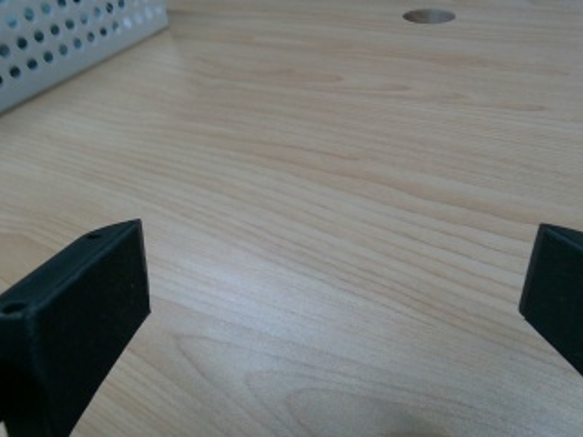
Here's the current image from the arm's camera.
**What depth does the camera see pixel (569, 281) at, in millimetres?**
78 millimetres

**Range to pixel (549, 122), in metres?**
0.232 metres

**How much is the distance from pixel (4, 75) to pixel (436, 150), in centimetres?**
30.1 centimetres

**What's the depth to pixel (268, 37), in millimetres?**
375 millimetres

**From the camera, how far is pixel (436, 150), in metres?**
0.220 metres

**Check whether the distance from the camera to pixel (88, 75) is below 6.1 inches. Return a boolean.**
false

